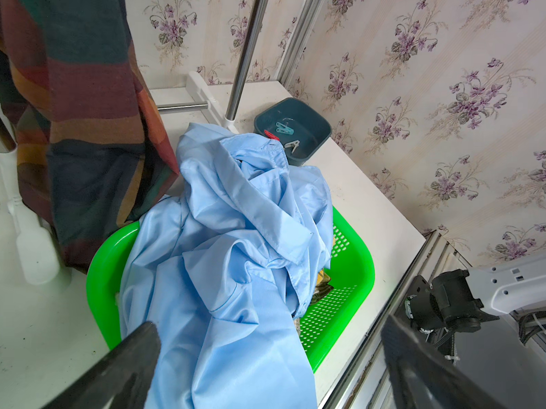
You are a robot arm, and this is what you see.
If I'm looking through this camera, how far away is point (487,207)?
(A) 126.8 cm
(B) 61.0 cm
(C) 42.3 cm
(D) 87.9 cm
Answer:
B
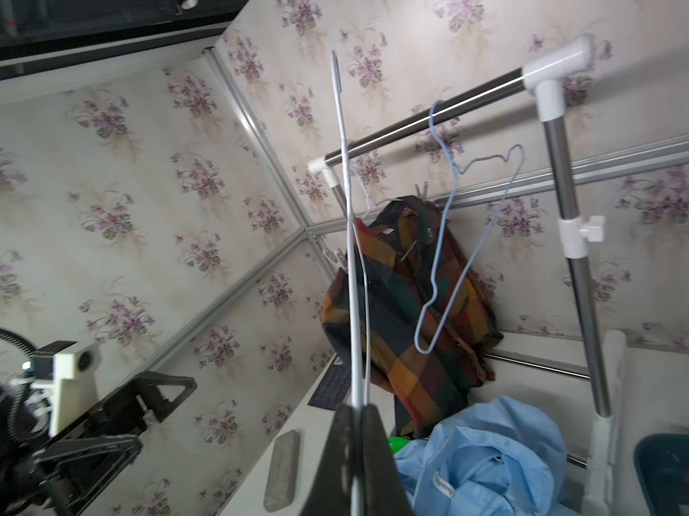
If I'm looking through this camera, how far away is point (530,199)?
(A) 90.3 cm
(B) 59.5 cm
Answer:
B
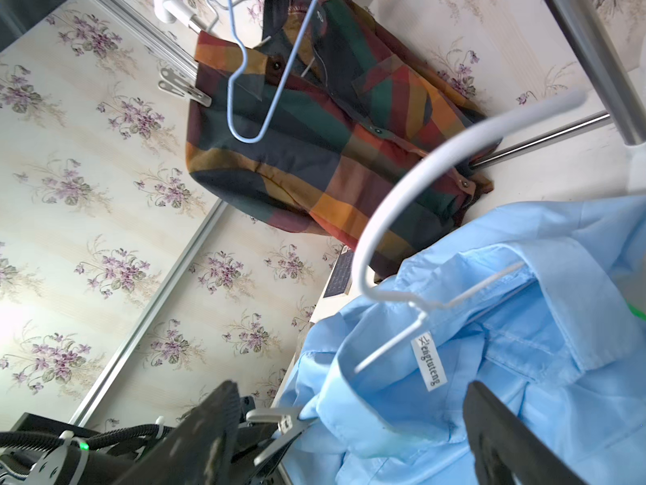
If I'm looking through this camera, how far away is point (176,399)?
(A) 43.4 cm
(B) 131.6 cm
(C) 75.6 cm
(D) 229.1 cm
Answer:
C
